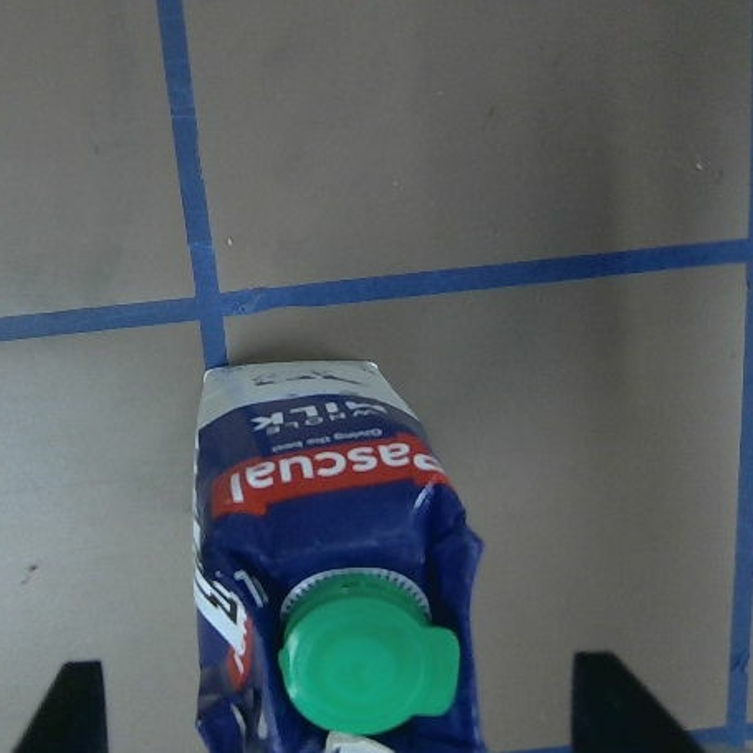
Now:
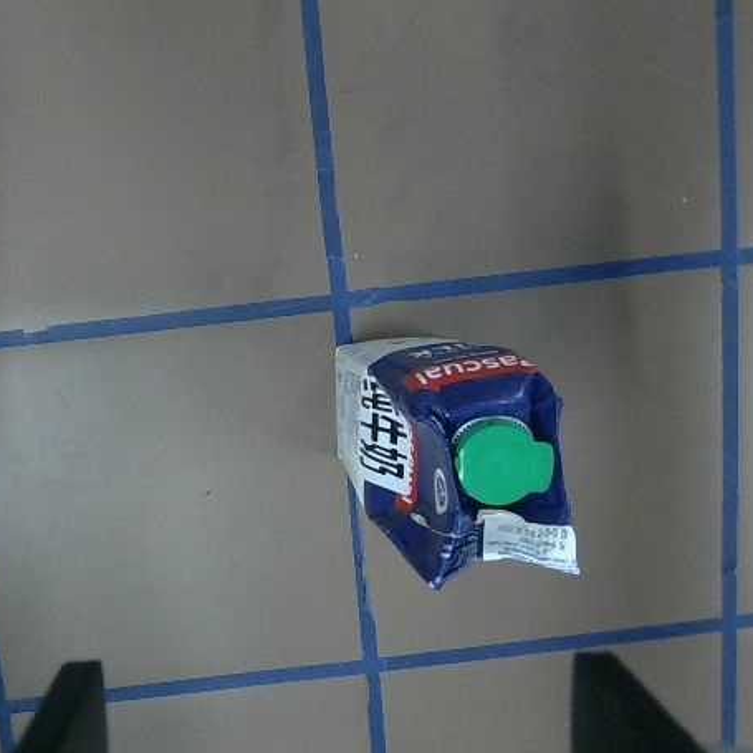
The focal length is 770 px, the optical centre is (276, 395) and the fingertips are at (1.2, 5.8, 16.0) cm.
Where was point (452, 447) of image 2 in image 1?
[276, 629]
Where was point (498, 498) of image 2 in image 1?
[358, 725]
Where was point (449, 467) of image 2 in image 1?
[268, 667]
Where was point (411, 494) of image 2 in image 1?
[244, 655]
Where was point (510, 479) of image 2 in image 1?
[379, 692]
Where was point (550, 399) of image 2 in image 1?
[459, 539]
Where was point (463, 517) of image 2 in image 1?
[297, 748]
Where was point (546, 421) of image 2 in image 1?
[452, 582]
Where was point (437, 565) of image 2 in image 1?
out of view
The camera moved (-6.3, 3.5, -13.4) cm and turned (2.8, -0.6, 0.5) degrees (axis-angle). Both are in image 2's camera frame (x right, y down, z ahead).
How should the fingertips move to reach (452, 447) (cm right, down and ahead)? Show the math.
In image 1: (276, 629)
Lens distortion: small
Corrected for the turn = (276, 629) rotated by (-2.8, 0.6, -0.5) degrees = (286, 671)
Disparity in y = 671 - 447 = 224 px
Pixels from centre = 671 - 395 = 276 px
Depth = (focal length · move down - pixels from centre · move ahead) / disparity = (770 · 3.5 - 276 · (-13.4)) / 224 = (2695 - (-3698.4)) / 224 = 6393.4 / 224 = 28.5 cm
Right of the camera = (x - centre x) · depth / focal length = (452 - 276) · 28.5 / 770 = 6.5 cm
Down from the camera = (y - centre y) · depth / focal length = (447 - 395) · 28.5 / 770 = 1.9 cm
Offset = (right, down, depth) - fingertips = (6.5, 1.9, 28.5) - (1.2, 5.8, 16.0) = (5.3, -3.9, 12.5) cm
Between the fingers? no
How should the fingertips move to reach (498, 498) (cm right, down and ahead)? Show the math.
In image 1: (358, 725)
Lens distortion: small
Corrected for the turn = (358, 725) rotated by (-2.8, 0.6, -0.5) degrees = (371, 770)
Disparity in y = 770 - 498 = 272 px
Pixels from centre = 770 - 395 = 375 px
Depth = (focal length · move down - pixels from centre · move ahead) / disparity = (770 · 3.5 - 375 · (-13.4)) / 272 = (2695 - (-5025)) / 272 = 7720 / 272 = 28.4 cm
Right of the camera = (x - centre x) · depth / focal length = (498 - 276) · 28.4 / 770 = 8.2 cm
Down from the camera = (y - centre y) · depth / focal length = (498 - 395) · 28.4 / 770 = 3.8 cm
Offset = (right, down, depth) - fingertips = (8.2, 3.8, 28.4) - (1.2, 5.8, 16.0) = (7.0, -2.0, 12.4) cm
Between the fingers? no
